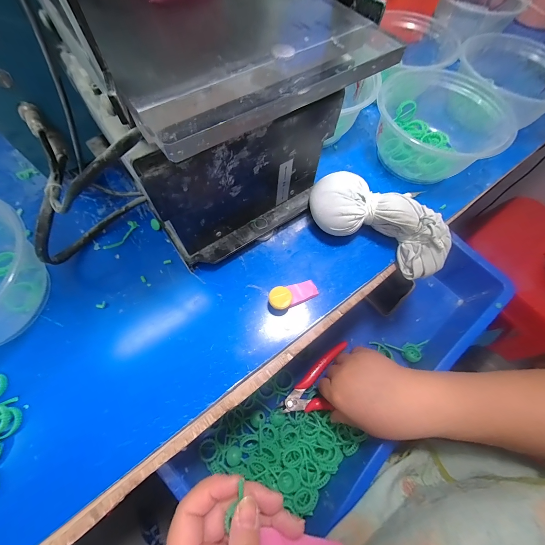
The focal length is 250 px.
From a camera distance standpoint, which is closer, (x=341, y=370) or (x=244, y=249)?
(x=244, y=249)

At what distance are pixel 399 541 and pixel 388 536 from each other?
0.035 ft

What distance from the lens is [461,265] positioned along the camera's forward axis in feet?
1.147

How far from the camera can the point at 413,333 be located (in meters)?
0.367

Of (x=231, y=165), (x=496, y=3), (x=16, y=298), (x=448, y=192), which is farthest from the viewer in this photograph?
(x=496, y=3)

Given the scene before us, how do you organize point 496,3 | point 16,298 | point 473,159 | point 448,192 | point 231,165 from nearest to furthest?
point 231,165 < point 16,298 < point 473,159 < point 448,192 < point 496,3

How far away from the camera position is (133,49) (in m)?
0.119

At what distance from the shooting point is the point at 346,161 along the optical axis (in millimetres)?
305

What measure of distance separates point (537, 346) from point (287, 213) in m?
0.680

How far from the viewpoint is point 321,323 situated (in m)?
0.228

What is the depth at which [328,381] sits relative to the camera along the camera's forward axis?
29.0 centimetres

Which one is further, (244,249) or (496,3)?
(496,3)

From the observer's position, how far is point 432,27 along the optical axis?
0.337 metres

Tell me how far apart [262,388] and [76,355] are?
7.94 inches

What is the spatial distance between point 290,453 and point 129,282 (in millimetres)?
261

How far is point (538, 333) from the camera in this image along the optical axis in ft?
1.789

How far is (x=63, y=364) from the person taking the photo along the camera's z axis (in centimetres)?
20.4

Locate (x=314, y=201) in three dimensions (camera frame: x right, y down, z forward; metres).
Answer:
(0.040, -0.067, 0.239)

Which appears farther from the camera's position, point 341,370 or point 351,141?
point 351,141

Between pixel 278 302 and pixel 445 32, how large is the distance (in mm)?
415

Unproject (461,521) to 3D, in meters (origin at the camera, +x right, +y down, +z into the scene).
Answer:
(0.125, 0.165, 0.168)

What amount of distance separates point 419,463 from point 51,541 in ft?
1.006

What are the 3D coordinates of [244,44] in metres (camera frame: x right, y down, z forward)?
(-0.014, -0.114, 0.126)
